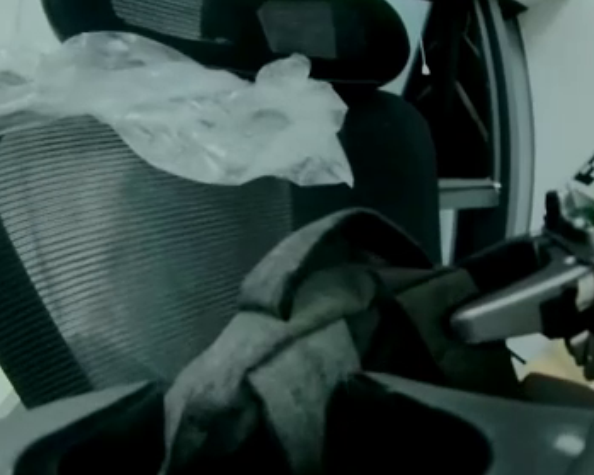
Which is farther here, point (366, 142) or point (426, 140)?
point (426, 140)

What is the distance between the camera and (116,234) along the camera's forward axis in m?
0.13

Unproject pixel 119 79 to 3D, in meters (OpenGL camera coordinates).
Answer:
(-0.097, 0.095, -0.114)

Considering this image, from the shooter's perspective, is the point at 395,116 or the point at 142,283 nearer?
the point at 142,283

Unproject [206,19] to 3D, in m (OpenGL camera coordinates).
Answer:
(-0.067, 0.185, -0.172)

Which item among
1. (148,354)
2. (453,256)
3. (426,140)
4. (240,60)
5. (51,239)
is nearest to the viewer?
(51,239)

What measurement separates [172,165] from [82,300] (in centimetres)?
10.2

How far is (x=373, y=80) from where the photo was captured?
268mm

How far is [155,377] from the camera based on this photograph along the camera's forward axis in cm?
14.6

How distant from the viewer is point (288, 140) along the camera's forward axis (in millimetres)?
185

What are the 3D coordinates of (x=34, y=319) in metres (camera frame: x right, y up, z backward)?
(-0.155, -0.048, -0.101)

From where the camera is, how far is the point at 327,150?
0.21 m

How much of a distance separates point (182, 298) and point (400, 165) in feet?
0.95

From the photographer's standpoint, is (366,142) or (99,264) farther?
(366,142)

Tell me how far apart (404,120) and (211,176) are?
28.1 centimetres

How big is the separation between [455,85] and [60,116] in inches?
48.98

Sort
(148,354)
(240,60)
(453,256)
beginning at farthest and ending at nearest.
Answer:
(453,256) > (240,60) > (148,354)

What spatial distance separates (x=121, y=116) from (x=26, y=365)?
0.16 meters

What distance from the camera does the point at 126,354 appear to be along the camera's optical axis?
0.13 meters

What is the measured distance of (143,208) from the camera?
5.38 inches

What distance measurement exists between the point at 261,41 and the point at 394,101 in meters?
0.19

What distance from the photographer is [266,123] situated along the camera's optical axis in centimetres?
17.8

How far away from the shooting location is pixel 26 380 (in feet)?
0.28
